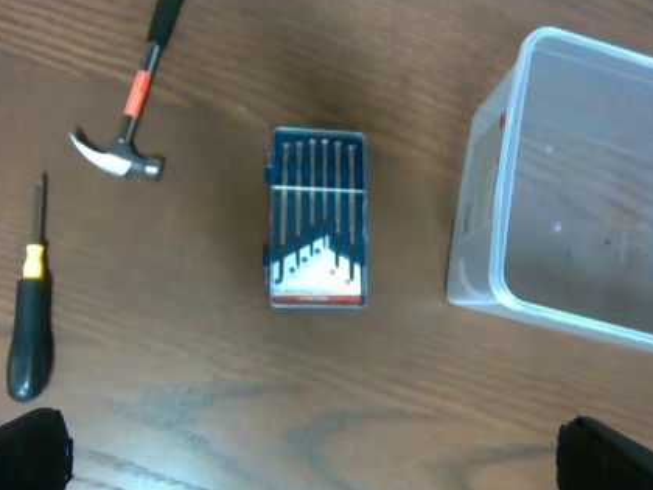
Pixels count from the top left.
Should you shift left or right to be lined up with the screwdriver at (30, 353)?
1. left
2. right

1

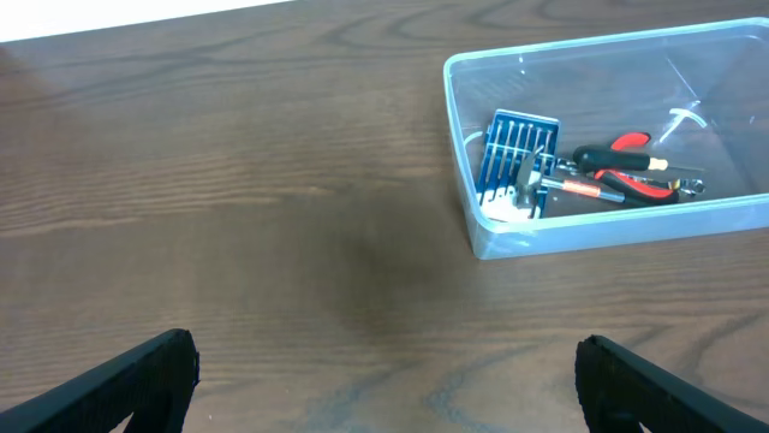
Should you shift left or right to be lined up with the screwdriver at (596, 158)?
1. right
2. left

1

